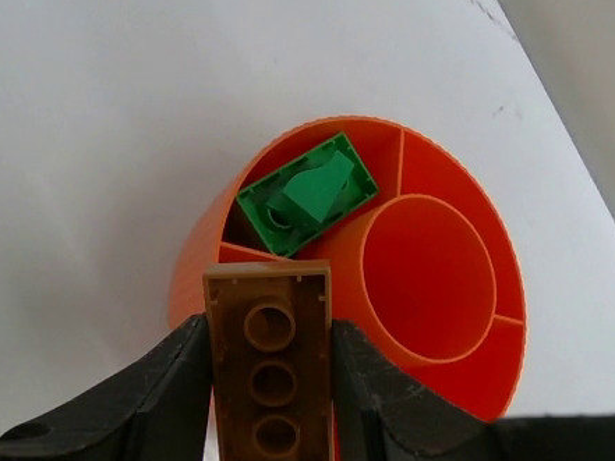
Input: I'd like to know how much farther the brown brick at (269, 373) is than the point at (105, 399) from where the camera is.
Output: 5.3 cm
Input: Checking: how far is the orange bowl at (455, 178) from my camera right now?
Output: 25.6 cm
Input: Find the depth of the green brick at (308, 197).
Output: 20.3 cm
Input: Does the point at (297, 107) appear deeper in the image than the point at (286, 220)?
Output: yep
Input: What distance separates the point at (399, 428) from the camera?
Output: 7.2 cm
